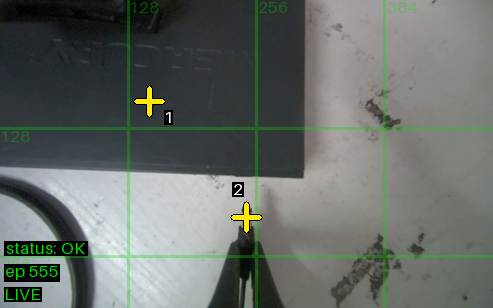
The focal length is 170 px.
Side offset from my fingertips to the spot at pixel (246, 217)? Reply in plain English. Maybe 0.001 m to the right.
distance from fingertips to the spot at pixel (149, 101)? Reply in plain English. The gap is 0.086 m.
